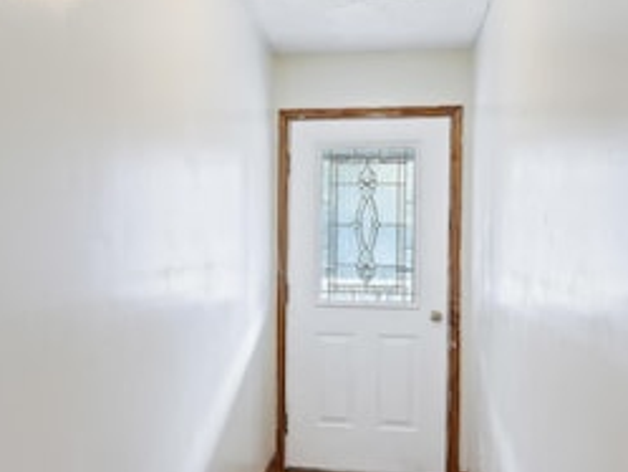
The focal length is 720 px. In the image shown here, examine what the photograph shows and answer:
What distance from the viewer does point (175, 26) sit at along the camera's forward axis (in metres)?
2.33

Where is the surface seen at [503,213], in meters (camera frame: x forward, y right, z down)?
(2.75, 0.70, -0.08)

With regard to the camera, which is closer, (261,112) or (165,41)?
(165,41)

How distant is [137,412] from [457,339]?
2.41 metres

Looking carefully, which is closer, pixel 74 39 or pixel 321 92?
pixel 74 39

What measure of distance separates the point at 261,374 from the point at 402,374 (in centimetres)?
83

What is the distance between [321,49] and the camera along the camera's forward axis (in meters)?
4.03

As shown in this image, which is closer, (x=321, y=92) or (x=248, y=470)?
(x=248, y=470)

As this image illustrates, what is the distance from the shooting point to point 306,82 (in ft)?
13.5

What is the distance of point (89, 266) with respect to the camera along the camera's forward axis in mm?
1634

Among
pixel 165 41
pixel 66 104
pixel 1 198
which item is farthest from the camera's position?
pixel 165 41

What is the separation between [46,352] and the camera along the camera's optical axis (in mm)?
1436

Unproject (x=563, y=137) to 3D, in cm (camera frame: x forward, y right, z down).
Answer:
(172, 57, -23)

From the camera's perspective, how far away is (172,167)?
90.8 inches

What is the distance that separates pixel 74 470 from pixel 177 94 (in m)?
1.27

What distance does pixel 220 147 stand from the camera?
297 cm

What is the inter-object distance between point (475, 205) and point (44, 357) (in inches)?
111

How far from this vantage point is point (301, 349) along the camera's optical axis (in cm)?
413

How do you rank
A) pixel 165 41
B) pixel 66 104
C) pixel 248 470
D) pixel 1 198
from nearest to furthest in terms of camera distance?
1. pixel 1 198
2. pixel 66 104
3. pixel 165 41
4. pixel 248 470

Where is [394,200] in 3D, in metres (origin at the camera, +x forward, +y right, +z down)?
(4.08, 0.44, -0.20)

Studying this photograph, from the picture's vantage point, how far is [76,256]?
1.57 metres

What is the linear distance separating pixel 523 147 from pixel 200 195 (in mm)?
1137

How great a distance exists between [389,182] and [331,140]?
0.41 m
